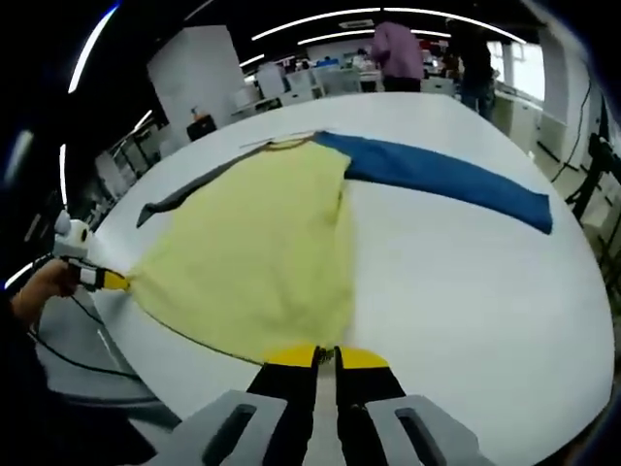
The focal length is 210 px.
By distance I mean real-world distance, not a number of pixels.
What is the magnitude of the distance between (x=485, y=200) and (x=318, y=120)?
48.9cm

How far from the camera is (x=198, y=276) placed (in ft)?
0.683

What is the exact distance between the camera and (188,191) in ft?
1.248

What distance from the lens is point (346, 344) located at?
0.448 feet

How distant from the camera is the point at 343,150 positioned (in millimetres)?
309

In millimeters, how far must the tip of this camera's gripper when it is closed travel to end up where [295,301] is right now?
46

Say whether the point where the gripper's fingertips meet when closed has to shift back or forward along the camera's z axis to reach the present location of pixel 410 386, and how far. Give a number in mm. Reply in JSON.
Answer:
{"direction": "back", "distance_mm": 22}

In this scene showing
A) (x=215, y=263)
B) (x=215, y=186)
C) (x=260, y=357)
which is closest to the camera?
(x=260, y=357)

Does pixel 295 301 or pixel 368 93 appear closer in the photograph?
pixel 295 301

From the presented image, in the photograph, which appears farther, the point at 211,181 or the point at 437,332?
the point at 211,181

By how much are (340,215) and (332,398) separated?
170 mm

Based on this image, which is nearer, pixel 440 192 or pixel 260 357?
pixel 260 357

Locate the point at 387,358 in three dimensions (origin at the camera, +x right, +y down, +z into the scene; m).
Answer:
(0.045, 0.075, 0.123)

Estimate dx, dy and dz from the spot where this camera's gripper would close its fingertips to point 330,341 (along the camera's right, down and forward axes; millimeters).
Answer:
(-5, 11, 12)

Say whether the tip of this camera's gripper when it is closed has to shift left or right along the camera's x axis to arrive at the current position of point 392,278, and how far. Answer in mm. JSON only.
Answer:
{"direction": "right", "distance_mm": 46}

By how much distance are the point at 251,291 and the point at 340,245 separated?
9.2 cm

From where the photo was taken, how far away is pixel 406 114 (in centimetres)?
42.7

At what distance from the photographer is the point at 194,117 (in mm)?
1992

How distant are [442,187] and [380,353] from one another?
19.2 centimetres

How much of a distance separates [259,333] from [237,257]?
0.092 m

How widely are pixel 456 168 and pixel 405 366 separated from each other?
9.88 inches

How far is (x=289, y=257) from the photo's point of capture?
18.9 centimetres

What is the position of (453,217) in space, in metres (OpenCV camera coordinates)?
(0.132, -0.032, 0.174)

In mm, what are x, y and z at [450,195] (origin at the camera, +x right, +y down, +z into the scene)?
(146, -61, 195)

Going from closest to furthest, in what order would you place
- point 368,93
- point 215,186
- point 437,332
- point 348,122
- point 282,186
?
point 437,332, point 282,186, point 215,186, point 348,122, point 368,93

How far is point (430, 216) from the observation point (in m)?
0.182

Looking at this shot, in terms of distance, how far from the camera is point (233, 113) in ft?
7.362
